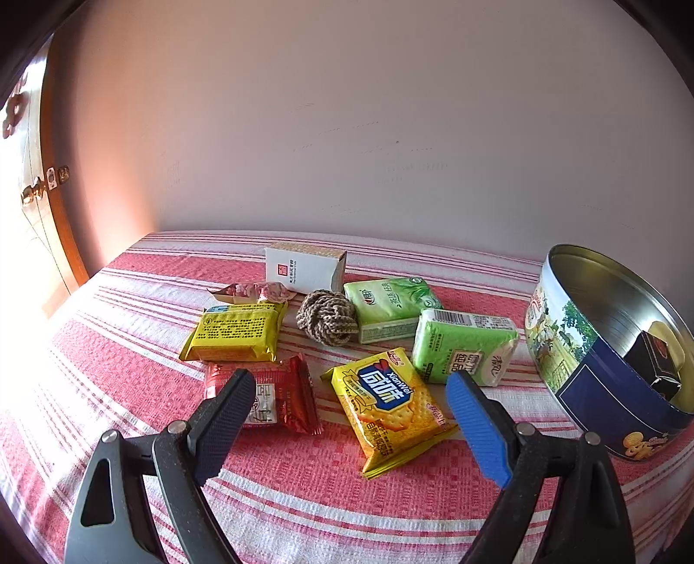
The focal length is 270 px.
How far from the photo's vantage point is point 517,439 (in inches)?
2.45

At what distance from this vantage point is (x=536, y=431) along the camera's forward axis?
2.49 inches

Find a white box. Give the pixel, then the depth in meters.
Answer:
(306,266), 0.242 meters

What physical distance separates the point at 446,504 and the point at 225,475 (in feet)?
0.41

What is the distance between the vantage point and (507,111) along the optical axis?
23.4 centimetres

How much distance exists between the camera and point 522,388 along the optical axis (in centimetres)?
16.6

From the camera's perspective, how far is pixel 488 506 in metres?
0.10

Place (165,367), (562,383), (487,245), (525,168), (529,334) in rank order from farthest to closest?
(487,245) → (525,168) → (529,334) → (165,367) → (562,383)

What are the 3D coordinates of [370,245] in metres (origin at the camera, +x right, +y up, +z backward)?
(0.029, 0.069, -0.353)

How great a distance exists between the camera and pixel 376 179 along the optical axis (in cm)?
33.1

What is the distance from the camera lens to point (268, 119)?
0.30m

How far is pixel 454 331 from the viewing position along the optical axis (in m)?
0.15

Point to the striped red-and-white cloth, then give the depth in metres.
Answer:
[304,485], 0.118 metres

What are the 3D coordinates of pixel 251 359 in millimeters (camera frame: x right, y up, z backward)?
(-70, -45, -179)

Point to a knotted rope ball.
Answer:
[327,317]

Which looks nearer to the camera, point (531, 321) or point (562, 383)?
point (562, 383)

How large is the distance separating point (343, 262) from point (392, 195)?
0.511 feet

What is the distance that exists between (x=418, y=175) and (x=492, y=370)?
26.4cm

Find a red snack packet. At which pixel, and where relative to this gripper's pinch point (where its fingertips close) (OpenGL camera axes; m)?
(278, 397), offset (-0.040, -0.022, -0.011)

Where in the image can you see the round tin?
[576,360]

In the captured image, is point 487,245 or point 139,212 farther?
point 139,212

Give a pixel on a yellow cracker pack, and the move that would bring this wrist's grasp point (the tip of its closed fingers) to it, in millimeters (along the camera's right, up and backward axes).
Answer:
(387, 409), offset (22, -28, -7)

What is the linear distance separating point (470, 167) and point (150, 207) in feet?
1.91
